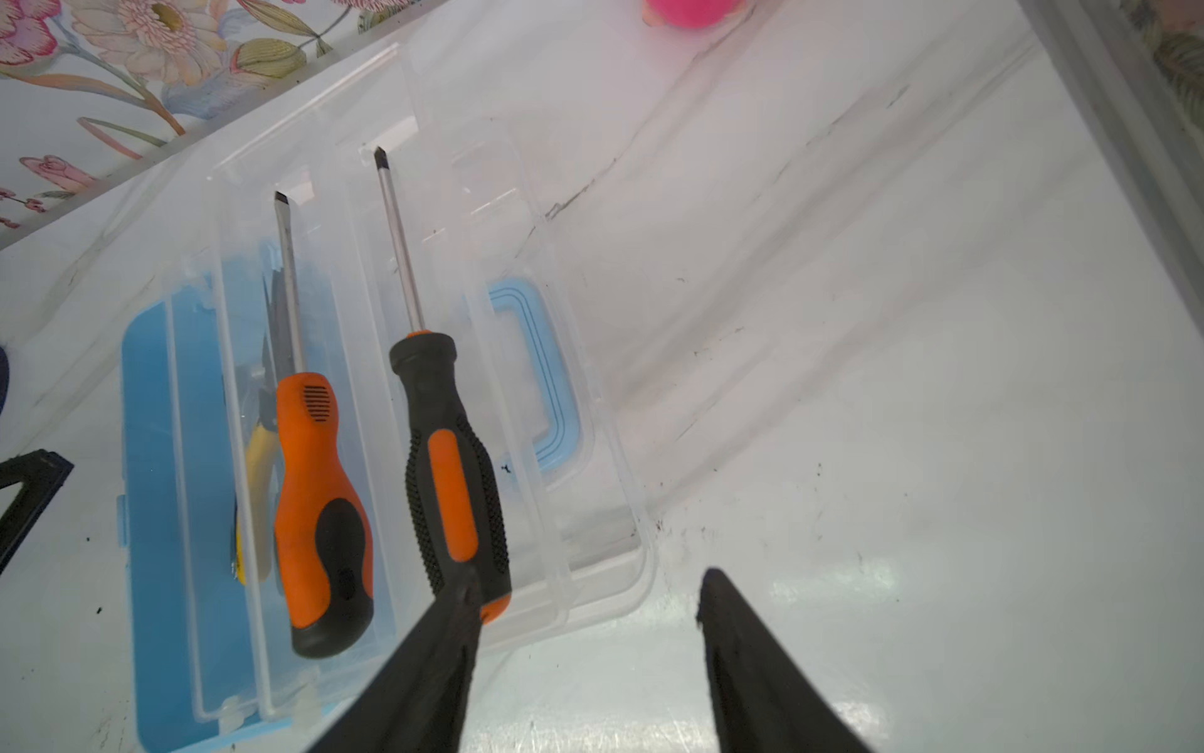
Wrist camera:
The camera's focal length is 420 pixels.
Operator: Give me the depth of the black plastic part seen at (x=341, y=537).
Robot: 6.2 inches
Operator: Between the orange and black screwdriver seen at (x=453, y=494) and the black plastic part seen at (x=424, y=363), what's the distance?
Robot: 1.9 inches
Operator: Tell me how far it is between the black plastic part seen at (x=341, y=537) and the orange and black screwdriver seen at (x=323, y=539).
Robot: 0.2 inches
